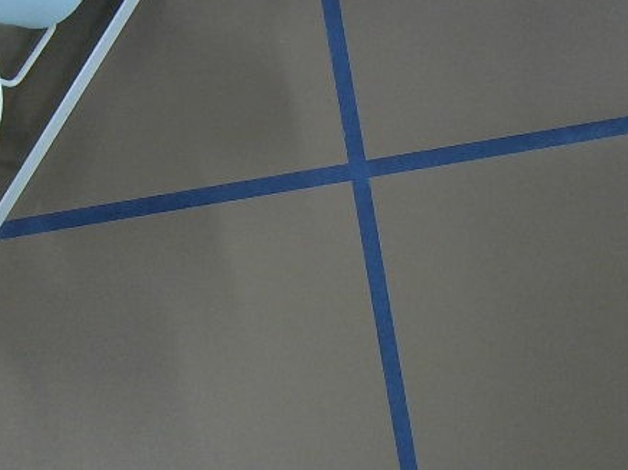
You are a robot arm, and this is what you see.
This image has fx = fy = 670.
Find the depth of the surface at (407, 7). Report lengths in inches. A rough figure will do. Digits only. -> 15
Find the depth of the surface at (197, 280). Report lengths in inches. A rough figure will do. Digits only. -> 15
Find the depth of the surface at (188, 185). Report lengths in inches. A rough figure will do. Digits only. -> 15
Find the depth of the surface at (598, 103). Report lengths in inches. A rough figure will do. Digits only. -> 15
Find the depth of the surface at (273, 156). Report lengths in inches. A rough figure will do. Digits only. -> 15
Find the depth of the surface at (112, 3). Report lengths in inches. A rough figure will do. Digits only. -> 15
